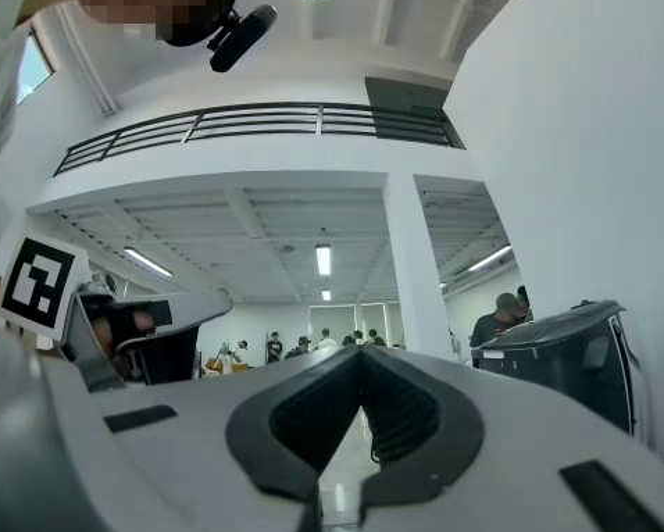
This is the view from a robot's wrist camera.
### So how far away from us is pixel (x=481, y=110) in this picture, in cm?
139.1 centimeters

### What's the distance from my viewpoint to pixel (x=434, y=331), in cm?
111.2 centimeters

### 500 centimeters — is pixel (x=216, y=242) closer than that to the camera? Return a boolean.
true

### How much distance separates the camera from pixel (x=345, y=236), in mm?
2963 millimeters

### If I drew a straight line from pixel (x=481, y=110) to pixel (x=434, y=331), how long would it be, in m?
2.081 meters

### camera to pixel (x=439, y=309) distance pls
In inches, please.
45.5 inches

